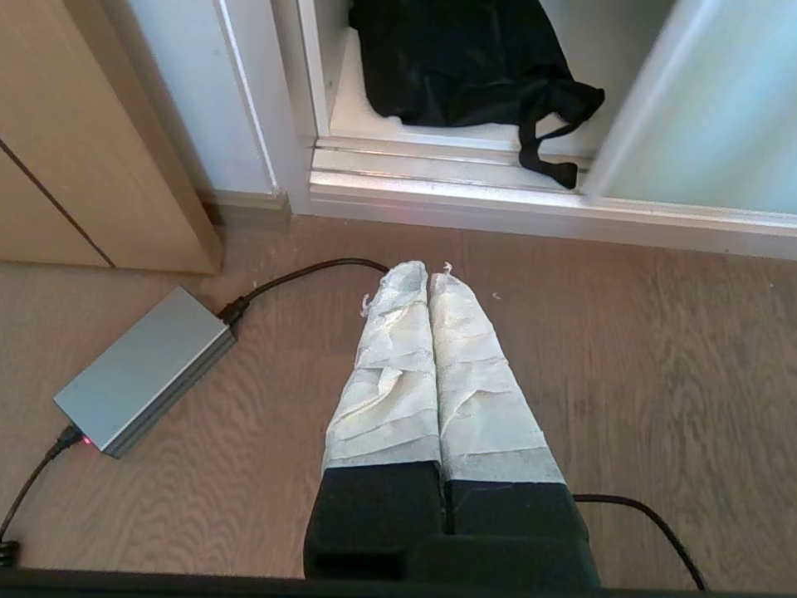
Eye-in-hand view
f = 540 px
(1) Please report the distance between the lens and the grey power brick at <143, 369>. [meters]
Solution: Depth: 0.704 m.
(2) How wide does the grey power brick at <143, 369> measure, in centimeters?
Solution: Something like 11.3 cm.
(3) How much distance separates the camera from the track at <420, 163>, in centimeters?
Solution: About 82.2 cm from the camera.
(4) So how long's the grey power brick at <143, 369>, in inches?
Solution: 8.6 in, roughly.
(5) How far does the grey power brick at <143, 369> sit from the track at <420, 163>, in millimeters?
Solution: About 496 mm apart.
